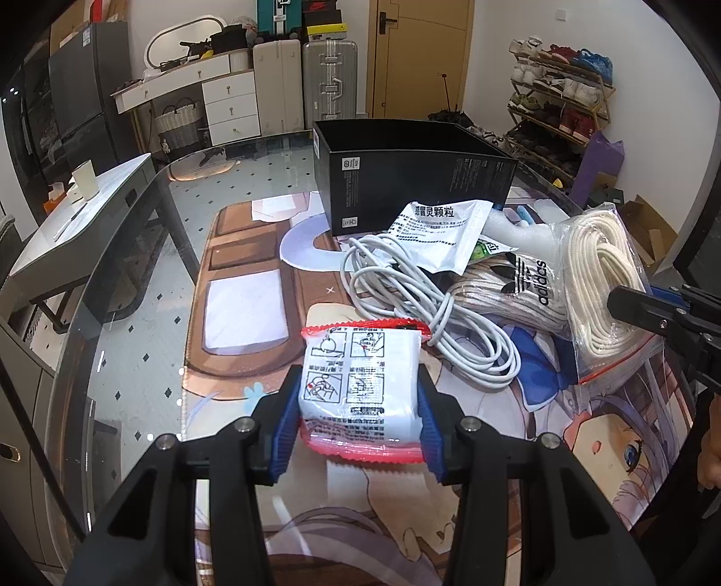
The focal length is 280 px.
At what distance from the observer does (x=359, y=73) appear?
1674 millimetres

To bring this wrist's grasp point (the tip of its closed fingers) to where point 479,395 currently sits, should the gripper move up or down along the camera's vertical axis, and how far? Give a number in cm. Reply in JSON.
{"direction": "down", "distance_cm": 1.9}

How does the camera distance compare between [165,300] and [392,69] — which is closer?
[165,300]

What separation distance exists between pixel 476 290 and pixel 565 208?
31.2 cm

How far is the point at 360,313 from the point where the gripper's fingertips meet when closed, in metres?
0.051

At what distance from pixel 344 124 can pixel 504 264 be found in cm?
21.1

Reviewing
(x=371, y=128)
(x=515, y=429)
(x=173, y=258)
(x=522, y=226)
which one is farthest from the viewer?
(x=371, y=128)

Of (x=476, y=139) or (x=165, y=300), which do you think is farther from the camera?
(x=476, y=139)

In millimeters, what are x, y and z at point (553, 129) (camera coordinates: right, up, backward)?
(1090, 955, -1041)

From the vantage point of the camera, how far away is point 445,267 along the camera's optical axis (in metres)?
0.155

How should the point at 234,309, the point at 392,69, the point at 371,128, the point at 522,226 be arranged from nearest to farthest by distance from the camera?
the point at 234,309 → the point at 522,226 → the point at 371,128 → the point at 392,69

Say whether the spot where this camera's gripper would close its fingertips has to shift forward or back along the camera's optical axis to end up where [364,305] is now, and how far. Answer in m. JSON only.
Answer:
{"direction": "forward", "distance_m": 0.041}

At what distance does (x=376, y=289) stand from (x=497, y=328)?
0.259 ft

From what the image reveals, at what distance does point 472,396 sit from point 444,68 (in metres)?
2.668

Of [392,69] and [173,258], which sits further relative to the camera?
[392,69]

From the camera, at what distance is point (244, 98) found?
129.6 cm

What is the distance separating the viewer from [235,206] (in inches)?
10.28

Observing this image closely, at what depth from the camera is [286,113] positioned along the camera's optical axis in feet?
4.771

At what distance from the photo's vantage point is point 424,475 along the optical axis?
111mm

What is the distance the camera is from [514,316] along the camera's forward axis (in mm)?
165

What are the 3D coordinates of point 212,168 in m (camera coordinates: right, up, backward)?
(-0.253, 0.226, -0.390)

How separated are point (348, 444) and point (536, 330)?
152 millimetres

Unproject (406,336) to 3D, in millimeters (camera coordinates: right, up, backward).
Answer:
(20, -16, -116)

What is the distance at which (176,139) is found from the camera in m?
1.365

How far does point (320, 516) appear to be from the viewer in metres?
0.097

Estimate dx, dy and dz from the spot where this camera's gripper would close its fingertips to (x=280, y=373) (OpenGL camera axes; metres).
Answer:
(-0.043, -0.006, -0.015)

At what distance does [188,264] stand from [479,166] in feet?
0.889
